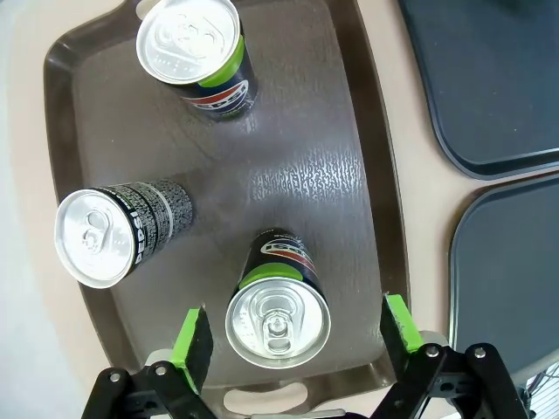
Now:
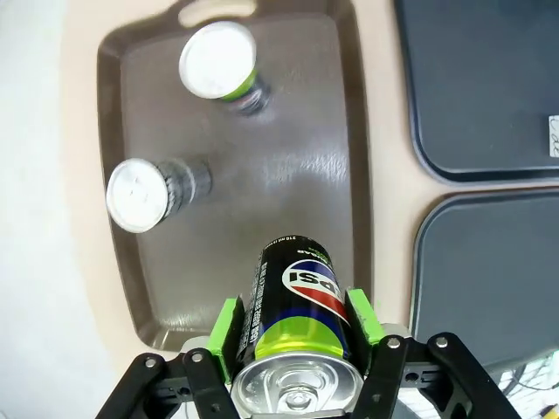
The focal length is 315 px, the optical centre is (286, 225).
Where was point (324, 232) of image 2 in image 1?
[342, 256]
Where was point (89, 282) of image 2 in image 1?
[66, 342]
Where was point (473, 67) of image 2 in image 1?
[484, 43]
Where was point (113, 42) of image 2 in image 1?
[62, 51]
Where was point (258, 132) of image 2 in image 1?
[247, 139]
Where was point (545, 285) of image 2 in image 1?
out of view
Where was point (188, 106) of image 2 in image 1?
[155, 118]
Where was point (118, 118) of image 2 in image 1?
[73, 142]
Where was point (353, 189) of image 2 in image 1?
[372, 199]
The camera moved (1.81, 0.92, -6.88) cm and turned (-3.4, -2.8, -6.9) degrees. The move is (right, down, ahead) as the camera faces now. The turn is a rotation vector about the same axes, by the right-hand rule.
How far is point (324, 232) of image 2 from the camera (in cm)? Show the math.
In image 1: (342, 256)
Lens distortion: small
With the camera's turn undone = (342, 256) rotated by (3.4, 2.8, 6.9) degrees = (355, 245)
Parallax in x = 355 − 324 = 31 px
Pixels from centre = 355 − 286 = 69 px
Depth = (focal length × move right − pixels from centre × move ahead) ÷ parallax = (315 × 1.81 − 69 × (-6.88)) ÷ 31 = (570.15 − (-474.72)) ÷ 31 = 1044.87 ÷ 31 = 33.7 cm
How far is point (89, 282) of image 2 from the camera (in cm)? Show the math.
In image 1: (66, 342)
Lens distortion: too large to triangulate
Estimated depth ≈ 37.3 cm
